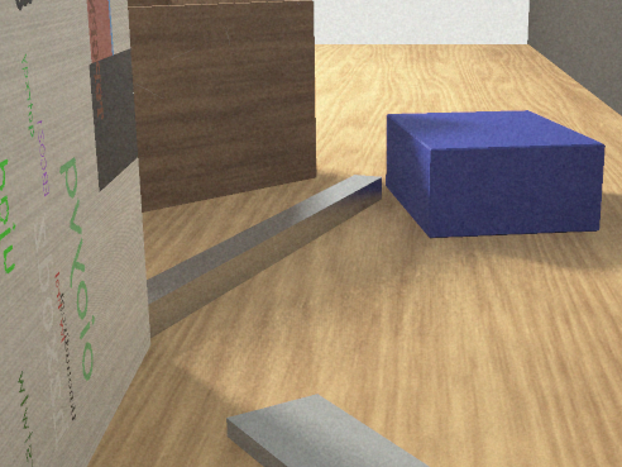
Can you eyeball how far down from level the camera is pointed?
15 degrees

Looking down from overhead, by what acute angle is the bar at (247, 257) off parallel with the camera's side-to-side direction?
66 degrees

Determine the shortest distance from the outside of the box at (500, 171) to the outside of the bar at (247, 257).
0.8 cm

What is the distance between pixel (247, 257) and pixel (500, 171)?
13.6 cm

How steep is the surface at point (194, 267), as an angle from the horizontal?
0 degrees

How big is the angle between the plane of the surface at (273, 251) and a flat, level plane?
90 degrees

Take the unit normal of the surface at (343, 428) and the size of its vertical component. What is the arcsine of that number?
90 degrees

